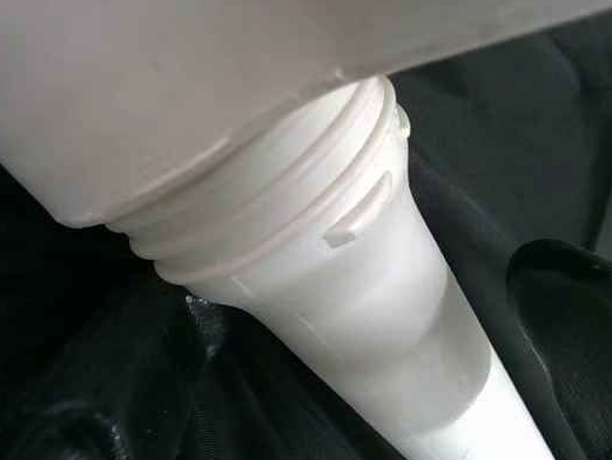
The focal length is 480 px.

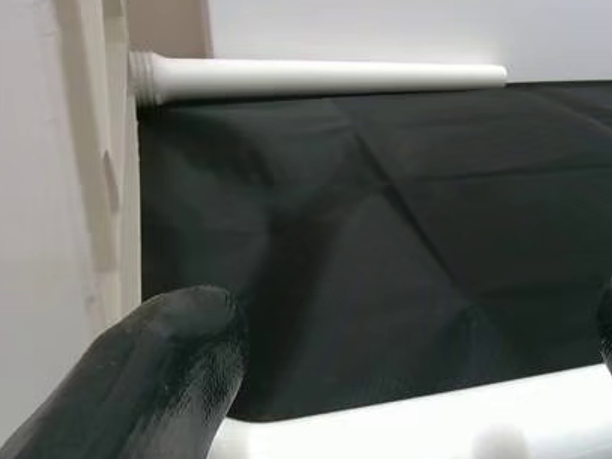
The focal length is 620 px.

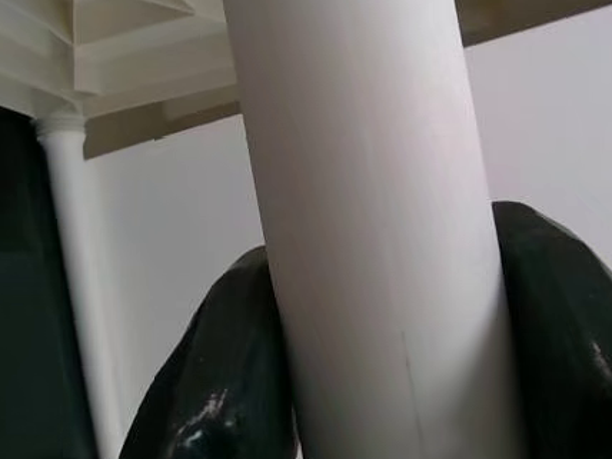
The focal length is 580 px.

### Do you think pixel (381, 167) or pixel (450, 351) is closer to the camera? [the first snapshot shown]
pixel (381, 167)

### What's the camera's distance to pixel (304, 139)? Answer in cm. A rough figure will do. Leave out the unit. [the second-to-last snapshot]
44

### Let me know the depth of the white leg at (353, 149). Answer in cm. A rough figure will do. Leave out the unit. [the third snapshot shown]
7

